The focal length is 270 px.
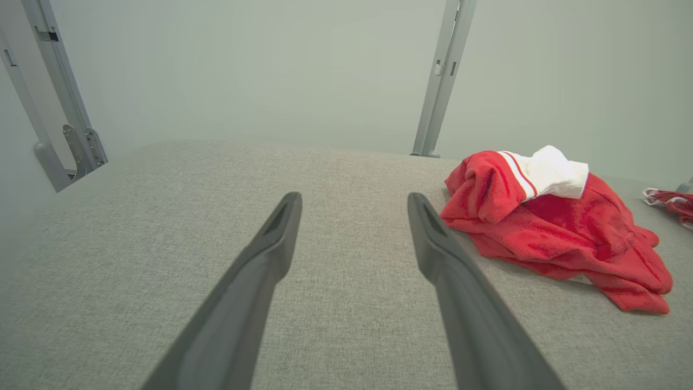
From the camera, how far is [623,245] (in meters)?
0.221

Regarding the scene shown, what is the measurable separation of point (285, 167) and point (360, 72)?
396 millimetres

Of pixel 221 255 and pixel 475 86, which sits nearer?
pixel 221 255

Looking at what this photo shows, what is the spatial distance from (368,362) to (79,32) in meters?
0.865

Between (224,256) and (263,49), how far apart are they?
0.545 meters

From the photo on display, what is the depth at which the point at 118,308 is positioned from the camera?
0.602 ft

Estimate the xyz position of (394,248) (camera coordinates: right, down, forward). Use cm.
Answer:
(4.8, 6.2, 26.6)

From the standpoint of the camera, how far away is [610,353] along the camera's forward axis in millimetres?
187

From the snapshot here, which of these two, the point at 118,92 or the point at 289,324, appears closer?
the point at 289,324

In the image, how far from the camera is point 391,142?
742mm

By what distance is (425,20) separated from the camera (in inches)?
23.76

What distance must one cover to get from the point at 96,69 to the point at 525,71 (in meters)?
1.062

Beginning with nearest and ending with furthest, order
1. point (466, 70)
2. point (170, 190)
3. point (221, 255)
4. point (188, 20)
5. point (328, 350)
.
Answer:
point (328, 350)
point (221, 255)
point (170, 190)
point (188, 20)
point (466, 70)

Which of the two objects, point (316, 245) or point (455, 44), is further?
point (455, 44)

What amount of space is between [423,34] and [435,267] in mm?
677

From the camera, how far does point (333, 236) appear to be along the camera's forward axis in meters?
0.269

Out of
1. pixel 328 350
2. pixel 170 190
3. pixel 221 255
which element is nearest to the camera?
pixel 328 350

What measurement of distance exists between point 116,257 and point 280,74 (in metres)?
0.539

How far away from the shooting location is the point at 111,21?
0.553 m

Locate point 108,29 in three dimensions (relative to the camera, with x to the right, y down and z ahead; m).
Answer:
(-0.537, -0.355, 0.559)

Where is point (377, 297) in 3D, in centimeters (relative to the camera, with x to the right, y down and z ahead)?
(2.5, 9.1, 21.7)

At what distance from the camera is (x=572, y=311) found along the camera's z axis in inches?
8.45

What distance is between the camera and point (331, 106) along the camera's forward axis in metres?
0.685
